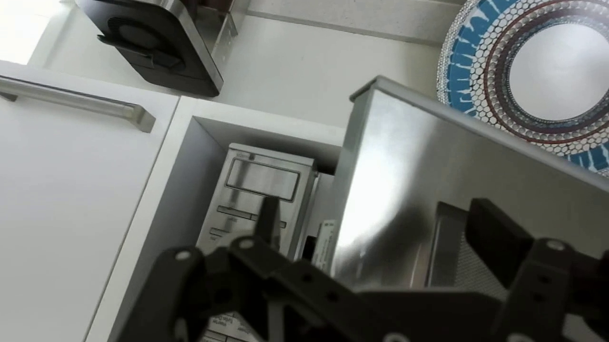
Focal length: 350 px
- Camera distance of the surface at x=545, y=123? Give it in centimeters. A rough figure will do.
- Approximately 66 cm.
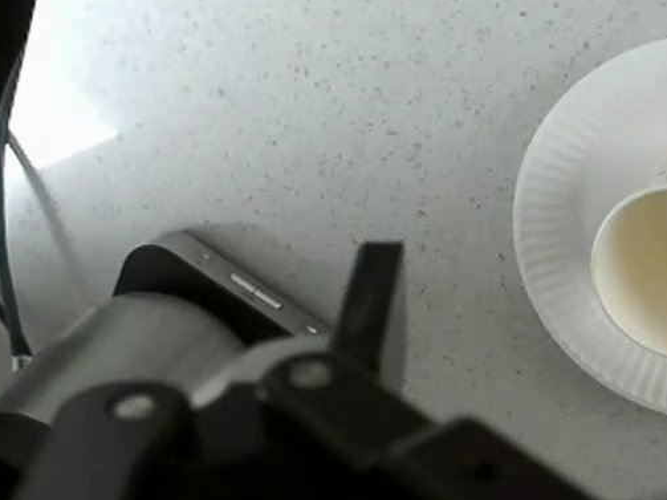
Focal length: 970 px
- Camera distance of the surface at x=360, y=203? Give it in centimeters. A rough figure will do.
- Approximately 62 cm.
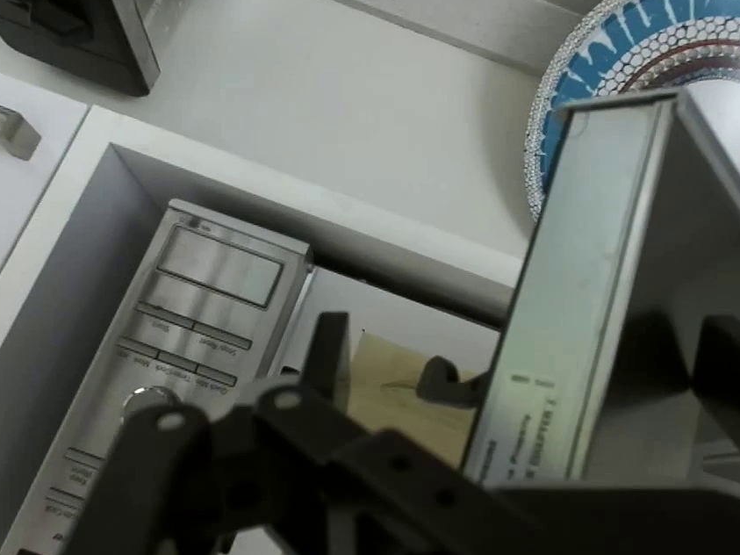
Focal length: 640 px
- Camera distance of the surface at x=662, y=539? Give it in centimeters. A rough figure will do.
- Approximately 8 cm.
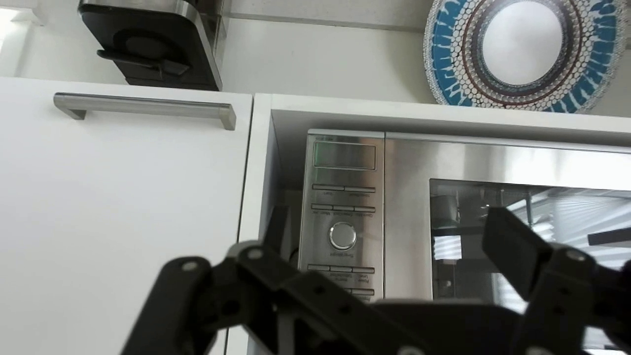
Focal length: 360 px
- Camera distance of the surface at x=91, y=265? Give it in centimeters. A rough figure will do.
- Approximately 35 cm.
